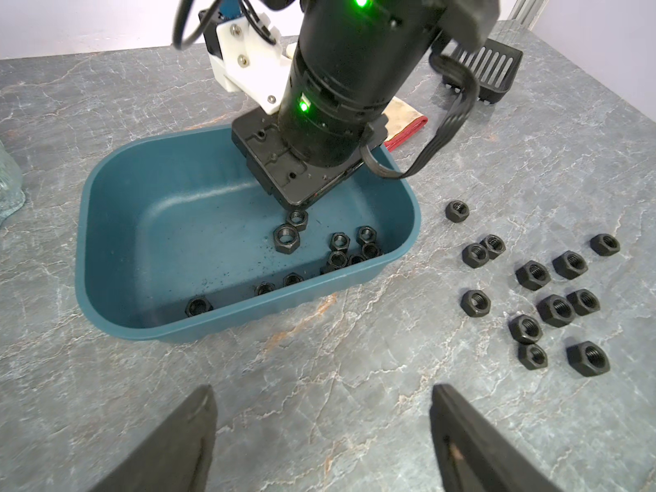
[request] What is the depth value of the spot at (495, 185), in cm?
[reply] I'd estimate 34.5 cm.
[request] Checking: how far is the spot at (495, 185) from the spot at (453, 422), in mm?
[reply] Roughly 334 mm.
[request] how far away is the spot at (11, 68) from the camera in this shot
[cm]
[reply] Approximately 35.1 cm.
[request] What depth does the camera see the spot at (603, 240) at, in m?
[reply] Around 0.313 m.
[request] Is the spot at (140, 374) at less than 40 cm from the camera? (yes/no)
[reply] Yes.
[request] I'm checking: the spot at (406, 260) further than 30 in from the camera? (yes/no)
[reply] No.
